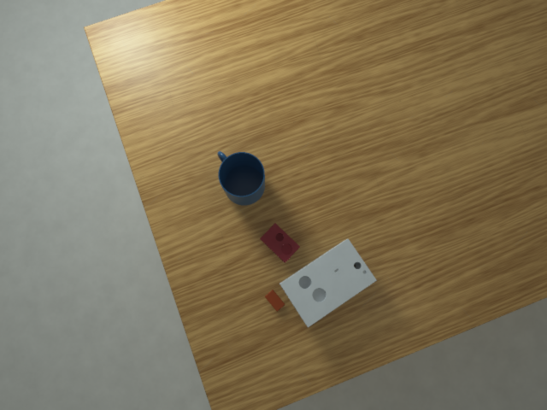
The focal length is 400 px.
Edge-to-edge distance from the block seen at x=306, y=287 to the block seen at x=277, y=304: 14 mm
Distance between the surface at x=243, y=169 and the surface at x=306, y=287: 313 mm
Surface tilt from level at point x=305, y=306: 0 deg
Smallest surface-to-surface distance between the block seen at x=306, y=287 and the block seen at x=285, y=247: 32 mm
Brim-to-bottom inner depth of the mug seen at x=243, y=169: 100 mm
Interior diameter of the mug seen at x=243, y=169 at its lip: 94 mm
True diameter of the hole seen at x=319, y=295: 30 mm
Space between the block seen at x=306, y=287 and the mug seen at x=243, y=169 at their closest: 189 mm
